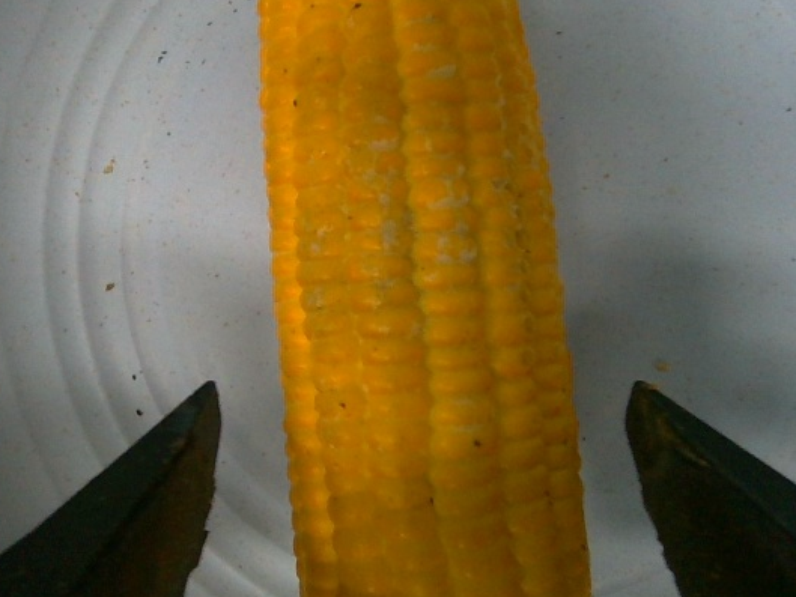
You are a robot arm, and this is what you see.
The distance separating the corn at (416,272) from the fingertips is 0.029 meters.
